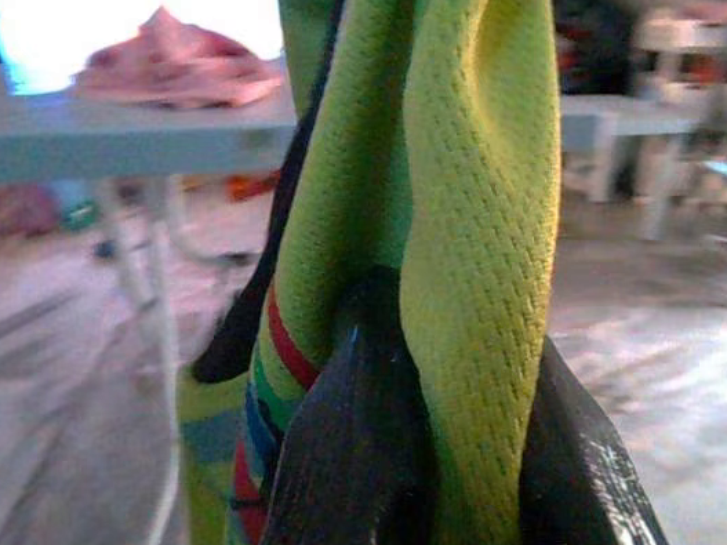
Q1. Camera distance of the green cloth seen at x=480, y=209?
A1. approximately 5.9 centimeters

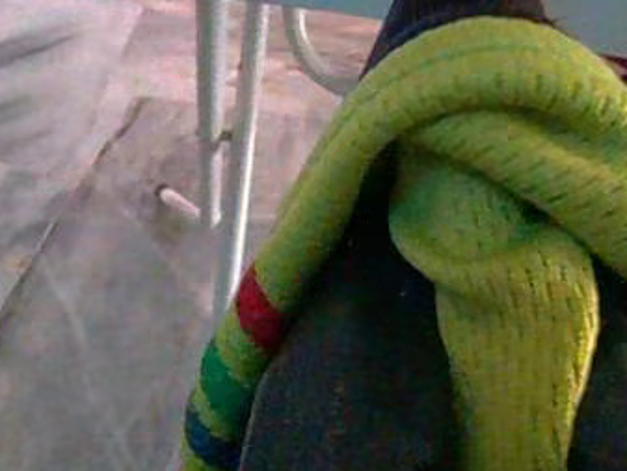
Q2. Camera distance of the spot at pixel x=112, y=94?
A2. approximately 131.5 centimeters

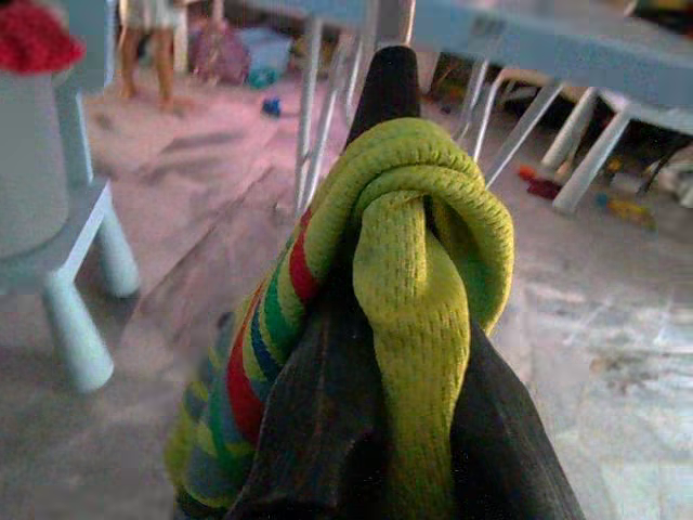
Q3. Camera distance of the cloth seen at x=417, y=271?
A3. approximately 6.0 centimeters

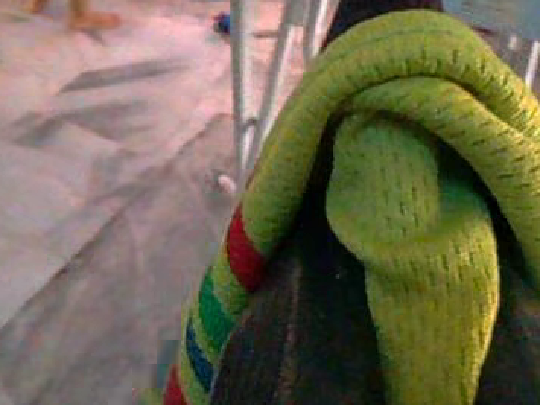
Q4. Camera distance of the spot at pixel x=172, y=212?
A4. approximately 116.7 centimeters

